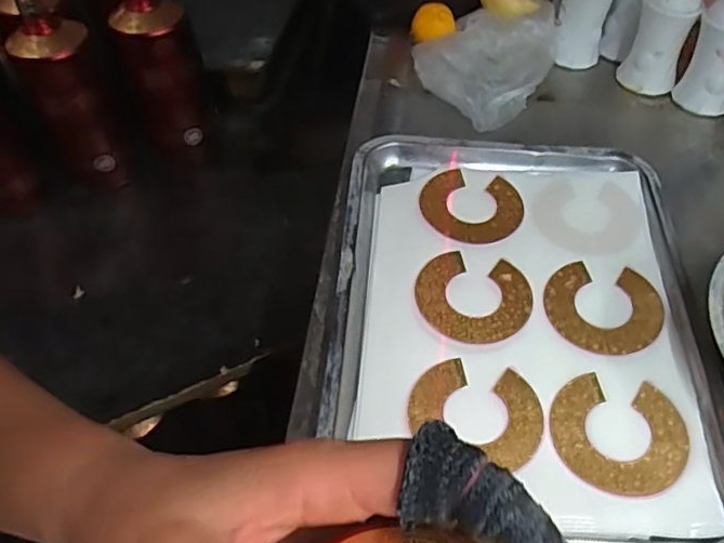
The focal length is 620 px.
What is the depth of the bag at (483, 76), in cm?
60.4
